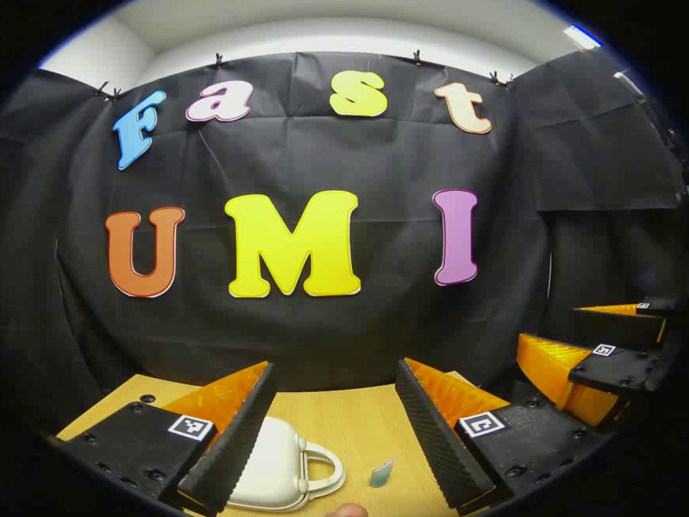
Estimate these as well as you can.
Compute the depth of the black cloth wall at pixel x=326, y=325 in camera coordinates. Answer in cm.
approx. 60.2 cm
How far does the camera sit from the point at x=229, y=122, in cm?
approx. 57.4 cm
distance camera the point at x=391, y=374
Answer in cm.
approx. 63.8 cm
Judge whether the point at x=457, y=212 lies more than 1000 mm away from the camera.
no
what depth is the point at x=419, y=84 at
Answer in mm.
approx. 636 mm
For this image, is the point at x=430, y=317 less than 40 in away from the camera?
yes
